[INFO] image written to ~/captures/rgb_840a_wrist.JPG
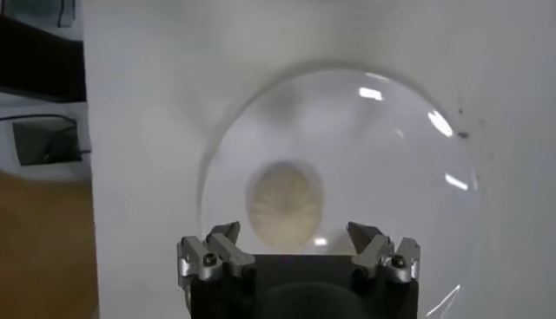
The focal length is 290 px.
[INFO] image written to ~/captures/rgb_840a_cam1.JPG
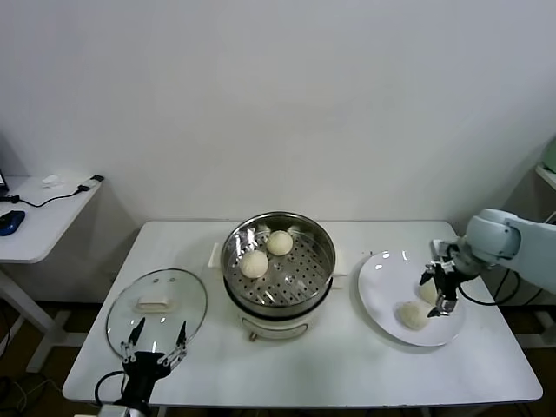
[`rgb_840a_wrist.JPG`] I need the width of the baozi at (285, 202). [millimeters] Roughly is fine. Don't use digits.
eighty-five millimetres

